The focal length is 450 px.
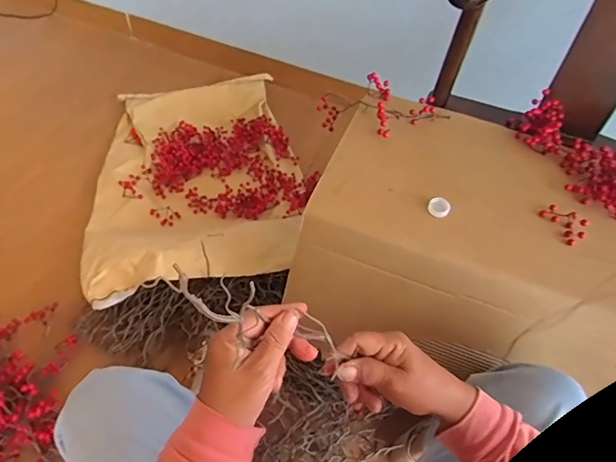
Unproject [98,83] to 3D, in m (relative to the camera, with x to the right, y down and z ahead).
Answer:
(-0.710, -0.499, 1.529)

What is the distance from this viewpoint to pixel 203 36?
156.4 centimetres

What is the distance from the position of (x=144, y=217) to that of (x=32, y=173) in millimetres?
548

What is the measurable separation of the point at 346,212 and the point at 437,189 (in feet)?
0.549

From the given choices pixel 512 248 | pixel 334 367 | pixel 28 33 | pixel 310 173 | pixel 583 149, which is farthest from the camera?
pixel 28 33

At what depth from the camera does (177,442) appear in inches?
13.54

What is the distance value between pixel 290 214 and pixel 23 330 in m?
0.644

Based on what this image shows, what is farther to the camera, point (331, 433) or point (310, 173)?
point (310, 173)

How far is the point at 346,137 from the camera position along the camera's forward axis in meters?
0.804

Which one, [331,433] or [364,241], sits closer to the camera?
[364,241]

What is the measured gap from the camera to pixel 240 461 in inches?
14.11

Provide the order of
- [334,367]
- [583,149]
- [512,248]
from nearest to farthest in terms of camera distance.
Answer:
1. [334,367]
2. [512,248]
3. [583,149]

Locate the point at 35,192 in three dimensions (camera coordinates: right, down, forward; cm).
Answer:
(-83.7, -11.7, 138.8)

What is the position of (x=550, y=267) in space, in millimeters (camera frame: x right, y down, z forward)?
(368, 55, 685)

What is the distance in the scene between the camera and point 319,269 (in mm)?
749

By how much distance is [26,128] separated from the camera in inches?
55.74

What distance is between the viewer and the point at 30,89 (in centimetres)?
152.4

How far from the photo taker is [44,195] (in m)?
1.398

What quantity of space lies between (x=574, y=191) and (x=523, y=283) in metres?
0.219

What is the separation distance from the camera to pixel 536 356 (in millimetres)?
688

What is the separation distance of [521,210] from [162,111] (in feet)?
3.423

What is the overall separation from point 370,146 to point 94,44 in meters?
1.294
